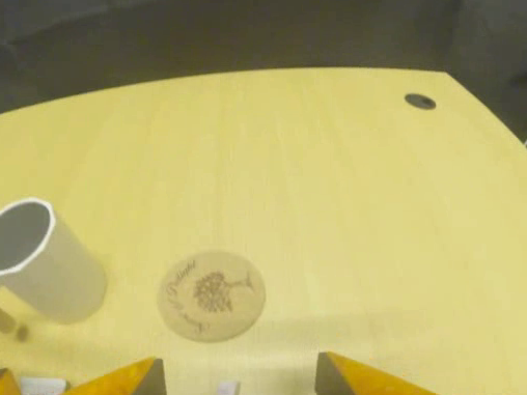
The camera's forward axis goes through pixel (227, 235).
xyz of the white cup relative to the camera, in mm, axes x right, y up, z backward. (-125, -21, -197)
